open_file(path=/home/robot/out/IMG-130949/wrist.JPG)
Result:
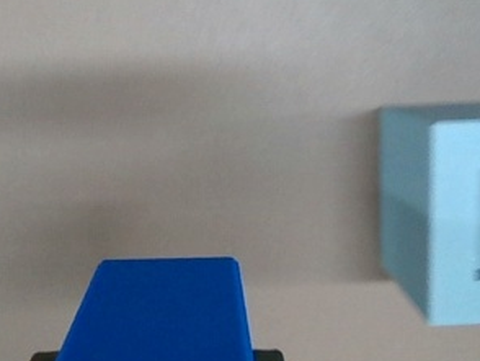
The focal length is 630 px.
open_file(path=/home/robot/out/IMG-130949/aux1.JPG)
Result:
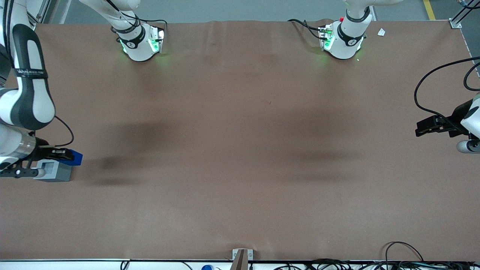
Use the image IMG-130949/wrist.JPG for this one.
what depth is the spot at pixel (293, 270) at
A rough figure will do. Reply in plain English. The camera is 36 cm from the spot at pixel (293, 270).
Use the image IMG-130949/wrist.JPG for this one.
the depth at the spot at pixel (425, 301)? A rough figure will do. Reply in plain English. Roughly 29 cm.
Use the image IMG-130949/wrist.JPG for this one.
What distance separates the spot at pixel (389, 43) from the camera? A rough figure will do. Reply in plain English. Close to 34 cm.
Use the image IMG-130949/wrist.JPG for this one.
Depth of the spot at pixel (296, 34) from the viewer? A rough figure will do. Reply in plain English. The depth is 33 cm.
